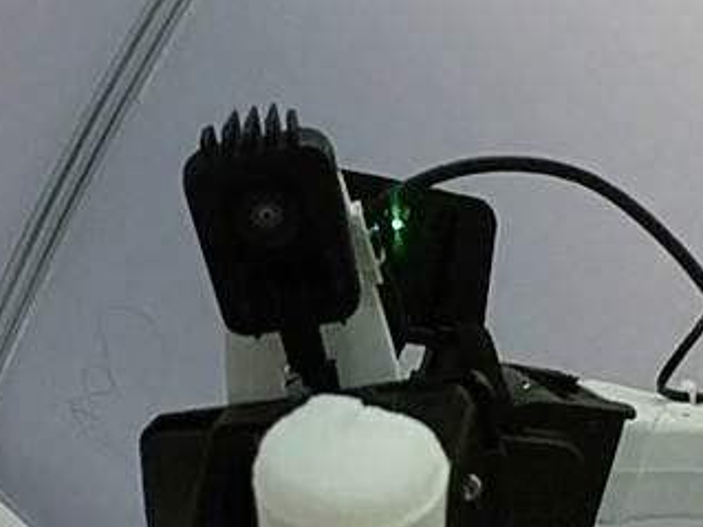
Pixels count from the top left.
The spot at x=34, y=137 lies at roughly 71.1 centimetres from the camera.
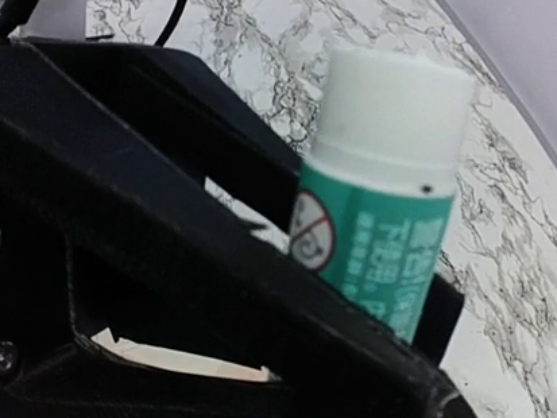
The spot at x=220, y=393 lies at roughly 6.1 centimetres from the camera.
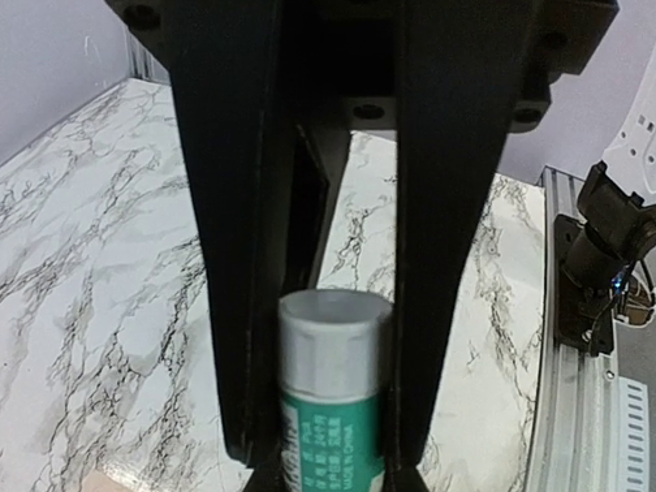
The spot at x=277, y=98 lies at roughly 5.6 centimetres from the camera.
